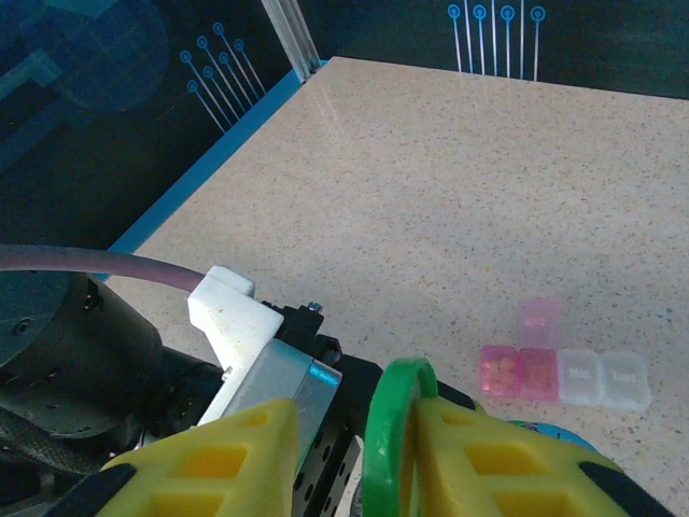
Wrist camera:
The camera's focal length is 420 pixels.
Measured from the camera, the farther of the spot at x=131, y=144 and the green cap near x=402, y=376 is the spot at x=131, y=144.
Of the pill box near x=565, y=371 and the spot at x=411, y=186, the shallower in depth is the pill box near x=565, y=371.
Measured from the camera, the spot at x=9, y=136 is 52cm away.
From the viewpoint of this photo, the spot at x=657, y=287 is 35cm away.
